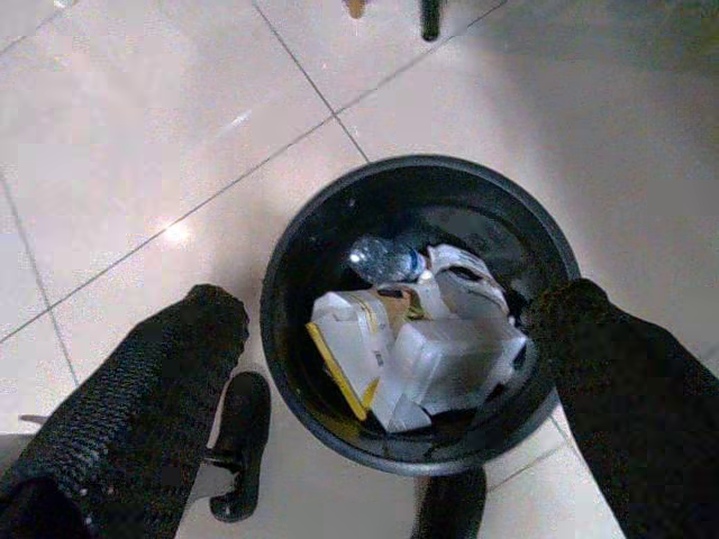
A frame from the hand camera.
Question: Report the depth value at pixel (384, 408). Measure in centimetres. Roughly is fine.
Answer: 40 centimetres

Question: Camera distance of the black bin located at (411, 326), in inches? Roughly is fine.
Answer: 15 inches

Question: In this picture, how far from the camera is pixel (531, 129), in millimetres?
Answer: 613 millimetres

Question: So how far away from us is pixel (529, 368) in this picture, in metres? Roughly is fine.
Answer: 0.41 metres

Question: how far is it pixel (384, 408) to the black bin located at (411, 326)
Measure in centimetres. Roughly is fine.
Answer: 8 centimetres

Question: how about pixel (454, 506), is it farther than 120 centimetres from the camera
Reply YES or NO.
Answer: NO

